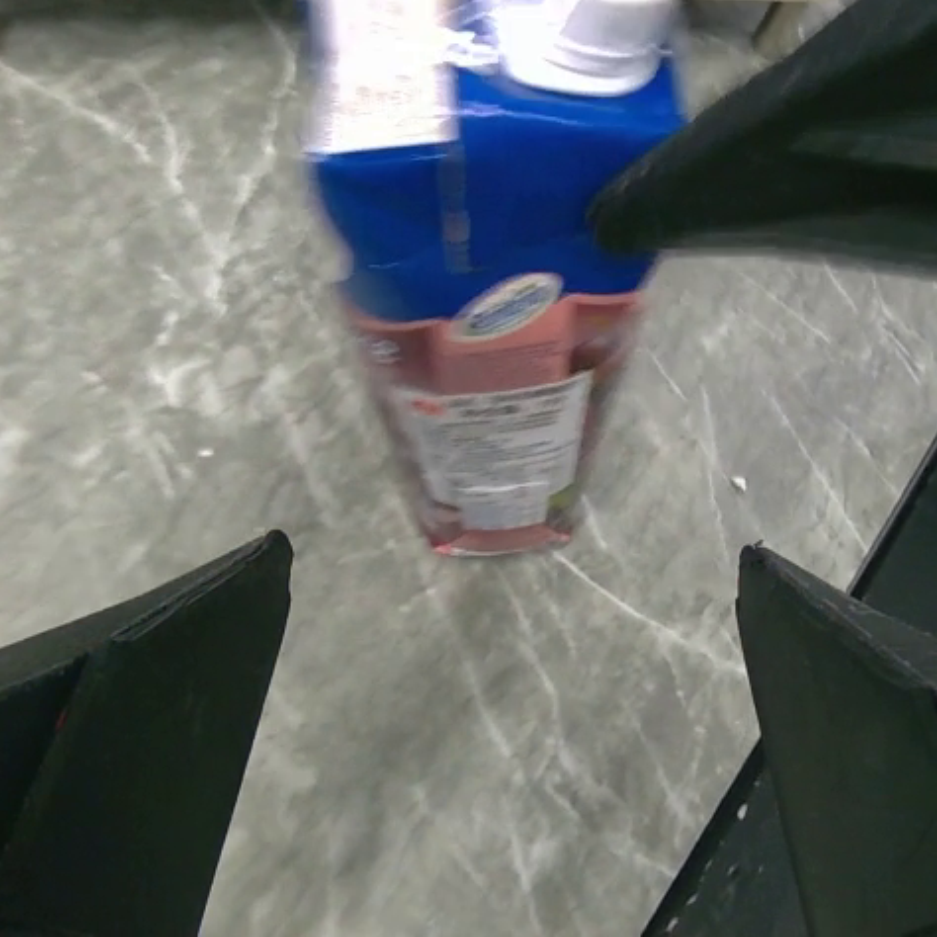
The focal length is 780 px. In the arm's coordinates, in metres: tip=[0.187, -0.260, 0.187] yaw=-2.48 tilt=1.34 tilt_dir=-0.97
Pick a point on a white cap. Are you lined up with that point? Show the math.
White cap: pixel (592, 42)
Spot straight below the gripper: (403, 700)
Error right in the picture ≈ -0.005 m, ignoring height (the point only appears right of the landing spot because of the viewpoint)
Error up in the picture ≈ 0.067 m
Picture right, in the arm's axes = (cos(yaw), sin(yaw)) = (cos(-2.48), sin(-2.48)) = (-0.789, -0.614)
Picture up, in the arm's axes = (-sin(yaw), cos(yaw)) = (0.614, -0.789)
Move = error right * picture right + error up * picture up = -0.005 * (-0.789, -0.614) + 0.067 * (0.614, -0.789) = (0.045, -0.050) m
Target = tip + move = (0.187, -0.260) + (0.045, -0.050) = (0.232, -0.310) m
Distance to move = sqrt(0.045^2 + (-0.050)^2) = 0.067 m
Lined up (within 0.02 m)? 0.067 >= 0.02, so no
